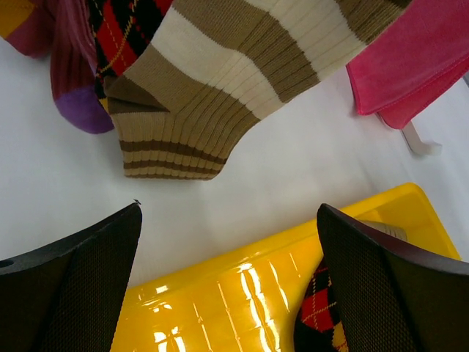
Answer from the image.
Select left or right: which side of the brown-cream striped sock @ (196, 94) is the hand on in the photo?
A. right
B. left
A
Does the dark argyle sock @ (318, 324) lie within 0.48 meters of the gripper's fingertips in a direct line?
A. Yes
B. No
A
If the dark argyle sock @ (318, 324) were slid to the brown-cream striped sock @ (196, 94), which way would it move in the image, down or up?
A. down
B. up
B
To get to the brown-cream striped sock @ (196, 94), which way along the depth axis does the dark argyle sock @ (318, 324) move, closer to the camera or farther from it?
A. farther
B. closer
B
